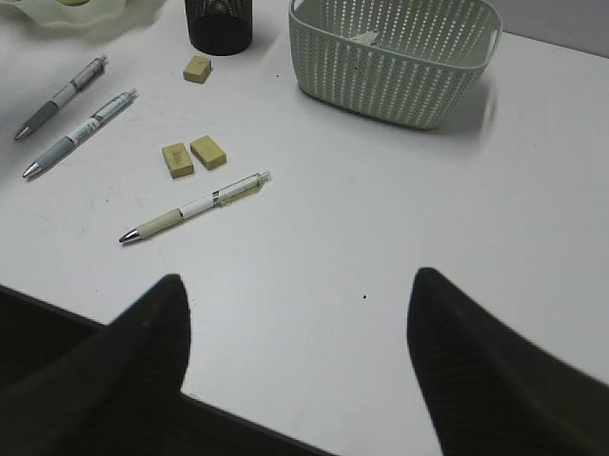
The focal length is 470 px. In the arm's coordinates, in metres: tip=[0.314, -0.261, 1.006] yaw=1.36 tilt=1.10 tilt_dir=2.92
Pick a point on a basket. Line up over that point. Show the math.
Basket: at (395, 62)
Where the gripper would land: below the image
Gap right in the image ≈ 0.098 m
Gap up in the image ≈ 0.327 m
Image right, in the arm's axes = (cos(yaw), sin(yaw)) = (cos(1.36), sin(1.36)) = (0.209, 0.978)
Image up, in the arm's axes = (-sin(yaw), cos(yaw)) = (-0.978, 0.209)
Move = gap right × image right + gap up × image up = 0.098 × (0.209, 0.978) + 0.327 × (-0.978, 0.209) = (-0.299, 0.164) m
New position = tip + move = (0.314, -0.261) + (-0.299, 0.164) = (0.015, -0.097) m
Length of the move = √((-0.299)² + 0.164²) = 0.341 m
Lined up to begin with (within 0.02 m)? 0.341 ≥ 0.02, so no
